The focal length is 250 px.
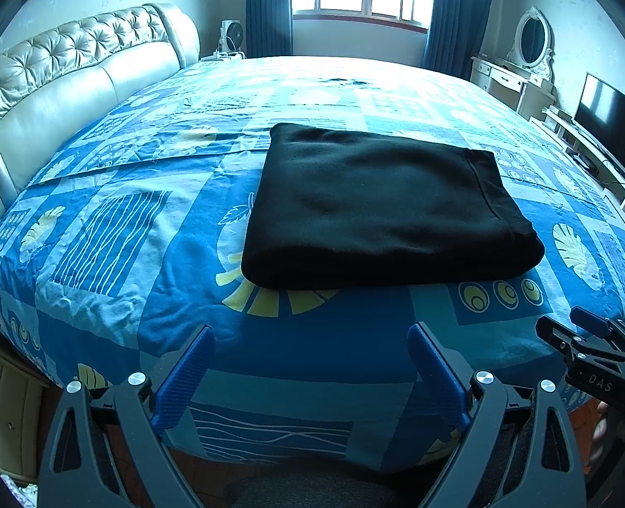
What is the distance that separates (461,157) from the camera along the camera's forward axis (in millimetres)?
261

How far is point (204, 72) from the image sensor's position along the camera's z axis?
0.96 metres

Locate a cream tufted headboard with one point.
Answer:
[64, 100]

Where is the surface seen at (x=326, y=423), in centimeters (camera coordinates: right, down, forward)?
(1.2, 13.5, 17.1)

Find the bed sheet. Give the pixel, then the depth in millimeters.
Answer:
(146,236), 240 millimeters

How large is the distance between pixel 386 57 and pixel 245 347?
3.28 m

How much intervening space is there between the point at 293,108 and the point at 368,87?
0.33 meters

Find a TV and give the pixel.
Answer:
(613,109)

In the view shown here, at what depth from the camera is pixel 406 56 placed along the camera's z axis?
7.191ft

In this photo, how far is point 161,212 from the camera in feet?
0.86

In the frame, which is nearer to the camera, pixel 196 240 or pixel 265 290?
pixel 265 290

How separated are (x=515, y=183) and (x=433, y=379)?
17.52 inches

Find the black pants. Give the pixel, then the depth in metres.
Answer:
(382, 212), 0.195 metres

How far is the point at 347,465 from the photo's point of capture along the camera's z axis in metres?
0.18

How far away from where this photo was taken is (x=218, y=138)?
1.281 ft

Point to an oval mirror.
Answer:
[530,43]

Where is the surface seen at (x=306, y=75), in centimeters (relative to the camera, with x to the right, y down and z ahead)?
(-1.9, -62.4, 73.6)

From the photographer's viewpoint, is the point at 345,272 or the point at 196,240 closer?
the point at 345,272

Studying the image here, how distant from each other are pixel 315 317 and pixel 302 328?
0.043 feet

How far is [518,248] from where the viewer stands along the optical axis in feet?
0.60

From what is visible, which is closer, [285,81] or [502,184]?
[502,184]

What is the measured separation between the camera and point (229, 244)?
229mm
